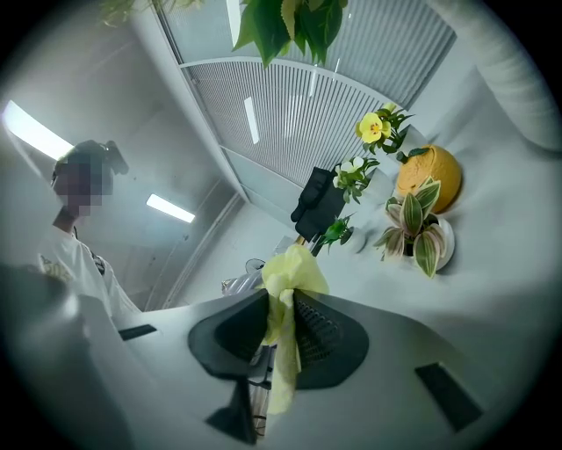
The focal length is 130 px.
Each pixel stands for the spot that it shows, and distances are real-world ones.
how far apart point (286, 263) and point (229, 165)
Approximately 8.0 ft
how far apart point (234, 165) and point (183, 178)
Approximately 3.7 ft
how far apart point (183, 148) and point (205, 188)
Approximately 3.5 ft
